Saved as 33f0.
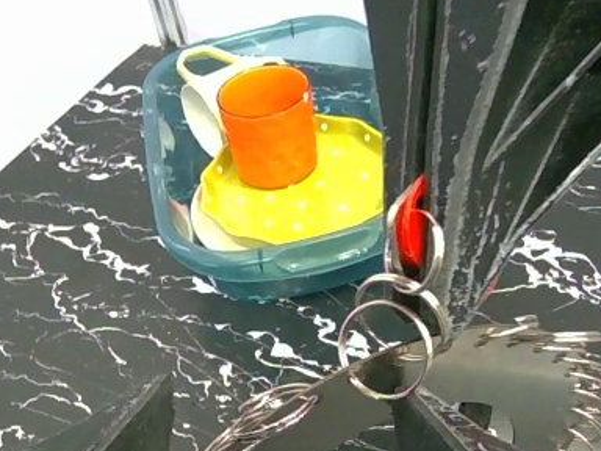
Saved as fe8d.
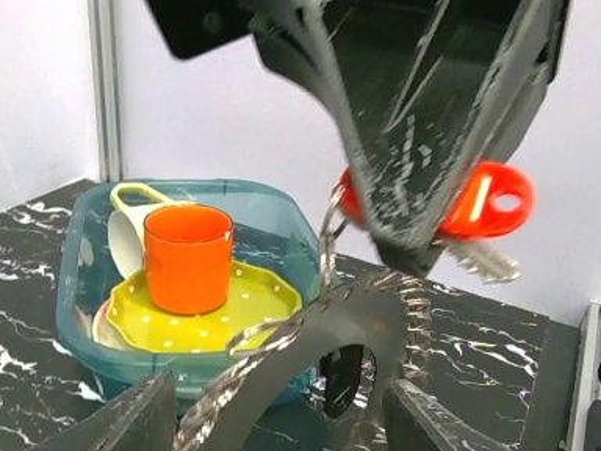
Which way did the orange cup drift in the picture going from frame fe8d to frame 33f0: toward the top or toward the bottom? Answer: Toward the top
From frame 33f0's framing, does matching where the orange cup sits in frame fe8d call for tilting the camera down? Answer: No
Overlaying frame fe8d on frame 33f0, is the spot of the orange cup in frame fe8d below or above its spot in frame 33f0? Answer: Below
